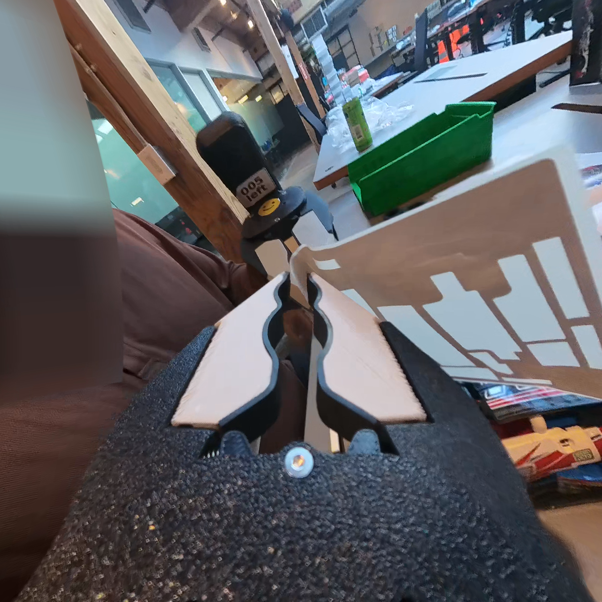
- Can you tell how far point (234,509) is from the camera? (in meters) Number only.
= 0.045
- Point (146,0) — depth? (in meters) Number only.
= 3.572
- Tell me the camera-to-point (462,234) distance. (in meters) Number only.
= 0.080
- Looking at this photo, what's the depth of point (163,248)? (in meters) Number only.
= 0.387
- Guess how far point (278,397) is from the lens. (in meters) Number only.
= 0.080
